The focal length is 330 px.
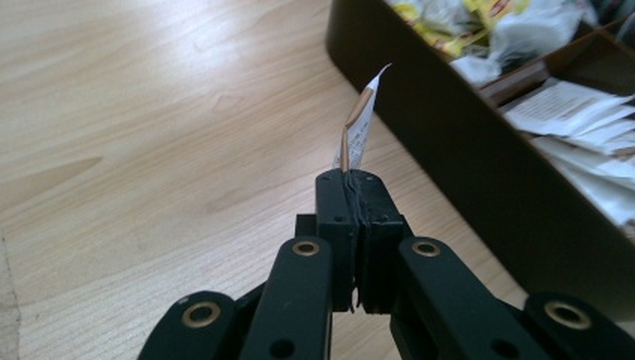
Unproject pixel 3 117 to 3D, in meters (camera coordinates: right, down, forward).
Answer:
(-0.168, -0.033, 0.173)

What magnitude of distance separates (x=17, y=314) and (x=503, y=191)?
0.706ft

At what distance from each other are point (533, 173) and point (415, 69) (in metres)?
0.072

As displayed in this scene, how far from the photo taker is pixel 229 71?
0.686 feet

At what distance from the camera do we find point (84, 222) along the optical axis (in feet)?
0.502

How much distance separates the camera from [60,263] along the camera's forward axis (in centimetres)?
14.4

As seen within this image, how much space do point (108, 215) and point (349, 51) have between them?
161 millimetres

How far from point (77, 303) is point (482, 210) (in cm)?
19.2

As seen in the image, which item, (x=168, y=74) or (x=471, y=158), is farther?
(x=168, y=74)

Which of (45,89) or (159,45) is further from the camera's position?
(159,45)

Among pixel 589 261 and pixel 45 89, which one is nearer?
pixel 589 261

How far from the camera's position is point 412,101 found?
0.571 ft

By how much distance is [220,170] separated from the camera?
0.175 m

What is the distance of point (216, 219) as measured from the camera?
162mm

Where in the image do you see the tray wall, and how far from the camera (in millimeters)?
(457, 150), 163 millimeters

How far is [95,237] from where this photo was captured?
5.93 inches

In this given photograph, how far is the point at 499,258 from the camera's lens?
17.0 cm

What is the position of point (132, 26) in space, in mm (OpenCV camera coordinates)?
(-125, -104, 217)
